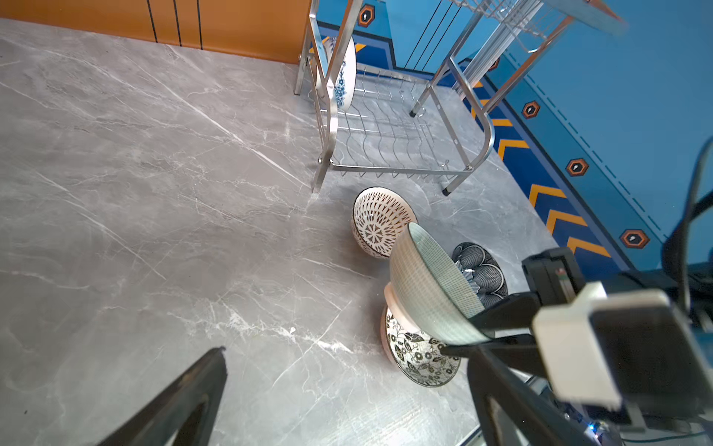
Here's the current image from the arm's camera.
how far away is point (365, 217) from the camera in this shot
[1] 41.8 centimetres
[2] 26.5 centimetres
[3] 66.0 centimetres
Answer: 1
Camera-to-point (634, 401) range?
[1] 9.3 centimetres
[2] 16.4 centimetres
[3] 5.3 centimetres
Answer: 1
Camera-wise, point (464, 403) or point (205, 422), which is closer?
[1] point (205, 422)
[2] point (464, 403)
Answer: 1
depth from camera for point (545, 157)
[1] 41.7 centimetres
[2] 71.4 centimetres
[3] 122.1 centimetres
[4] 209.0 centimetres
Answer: 2
